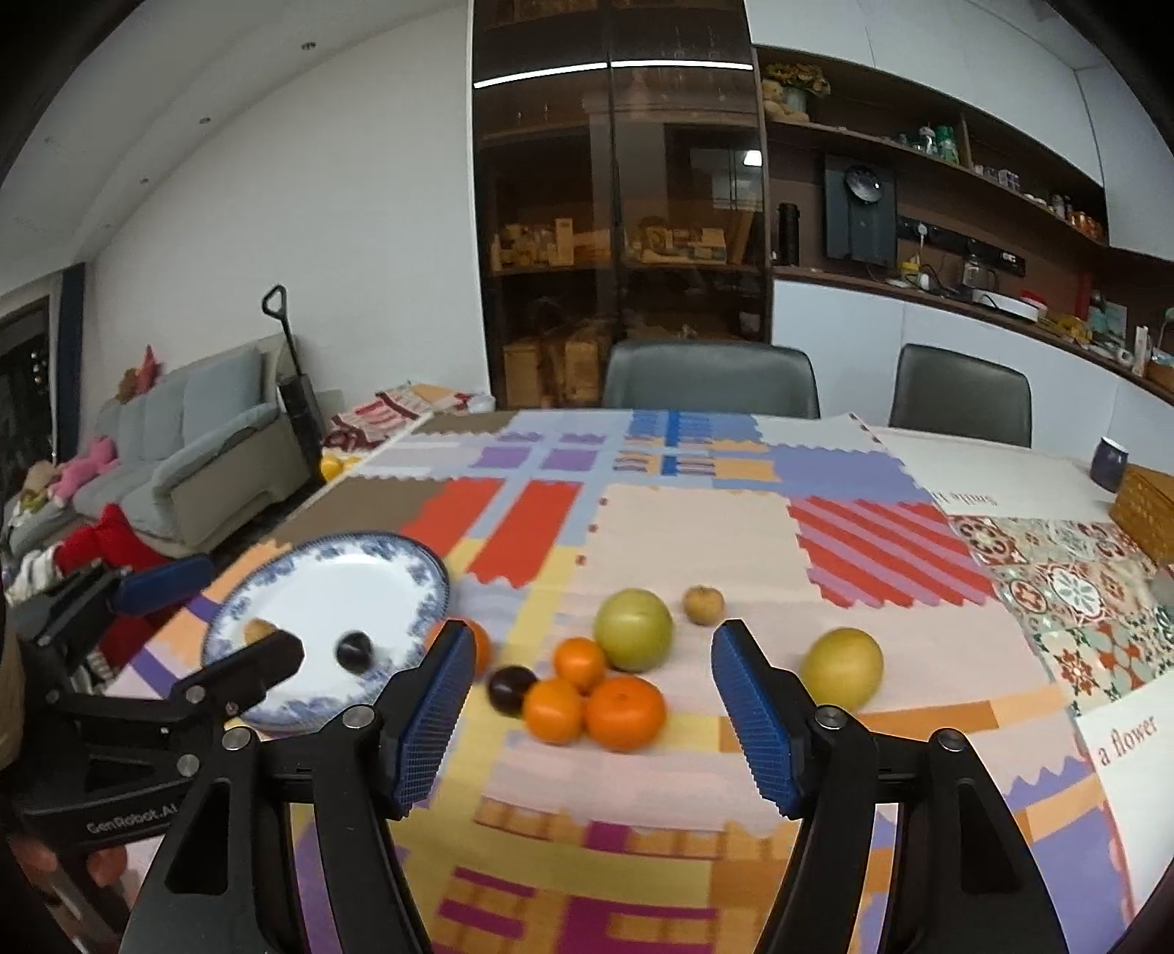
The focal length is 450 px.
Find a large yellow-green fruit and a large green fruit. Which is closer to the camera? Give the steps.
Large yellow-green fruit: at (841, 671), depth ≈ 20.1 cm
Large green fruit: at (633, 624), depth ≈ 24.7 cm
Comparison: 20.1 < 24.7
Closer to the camera: large yellow-green fruit
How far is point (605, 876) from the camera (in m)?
0.150
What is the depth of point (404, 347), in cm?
167.0
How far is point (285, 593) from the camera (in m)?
0.319
